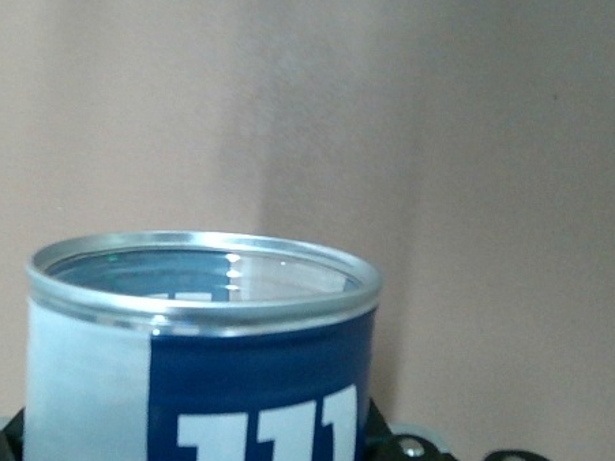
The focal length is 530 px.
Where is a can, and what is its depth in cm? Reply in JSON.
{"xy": [198, 360], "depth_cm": 9.7}
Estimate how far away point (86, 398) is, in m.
0.102
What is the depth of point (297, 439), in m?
0.105
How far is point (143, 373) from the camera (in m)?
0.098
